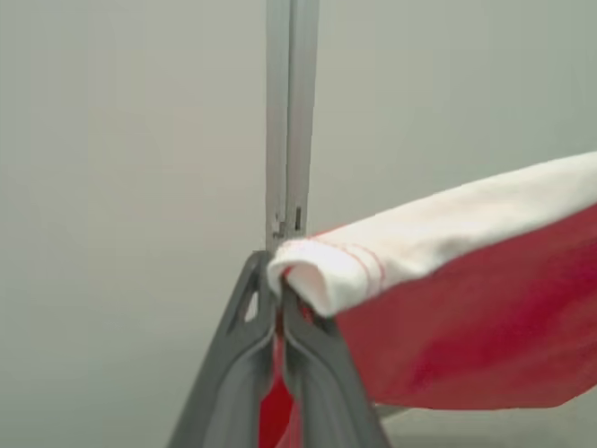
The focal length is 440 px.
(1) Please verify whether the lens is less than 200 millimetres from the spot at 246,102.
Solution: no
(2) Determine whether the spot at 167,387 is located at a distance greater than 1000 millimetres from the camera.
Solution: no
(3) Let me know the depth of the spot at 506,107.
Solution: about 744 millimetres
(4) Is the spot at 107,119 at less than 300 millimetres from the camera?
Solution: no
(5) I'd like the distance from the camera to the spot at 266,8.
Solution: about 490 millimetres
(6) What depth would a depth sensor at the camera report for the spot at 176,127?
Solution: about 479 millimetres
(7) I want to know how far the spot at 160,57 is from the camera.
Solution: about 448 millimetres
